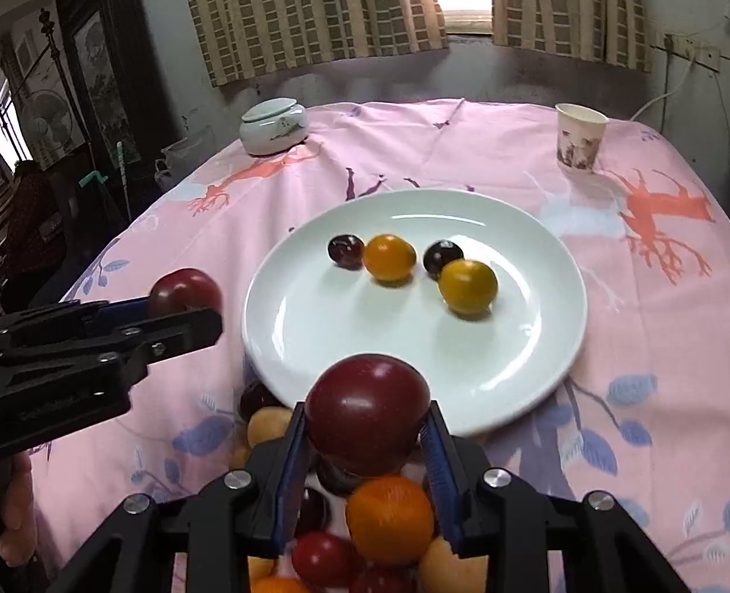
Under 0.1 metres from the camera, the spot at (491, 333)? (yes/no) no
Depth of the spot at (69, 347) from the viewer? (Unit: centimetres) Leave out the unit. 9.5
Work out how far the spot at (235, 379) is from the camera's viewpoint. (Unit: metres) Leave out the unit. 0.257
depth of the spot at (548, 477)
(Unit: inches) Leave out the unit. 6.5
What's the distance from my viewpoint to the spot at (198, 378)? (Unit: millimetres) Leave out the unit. 266
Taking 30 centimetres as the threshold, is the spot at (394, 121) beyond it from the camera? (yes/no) yes
